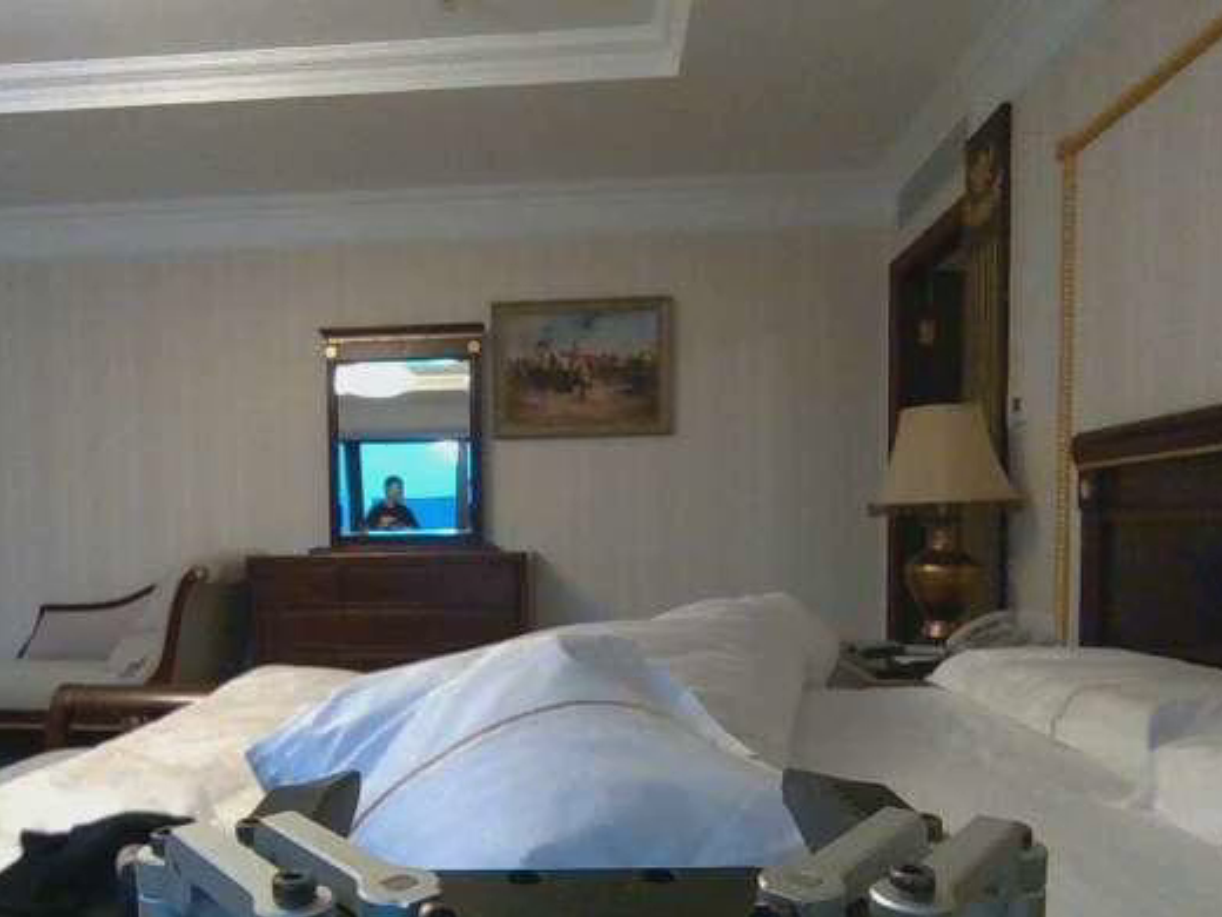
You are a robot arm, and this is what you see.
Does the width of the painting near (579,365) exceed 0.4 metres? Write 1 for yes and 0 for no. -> 1
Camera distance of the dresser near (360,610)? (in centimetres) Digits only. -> 365.0
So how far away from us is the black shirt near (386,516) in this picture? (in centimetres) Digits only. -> 407.0
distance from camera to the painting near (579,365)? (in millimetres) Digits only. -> 3997
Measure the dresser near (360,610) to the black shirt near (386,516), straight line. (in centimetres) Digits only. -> 57.8
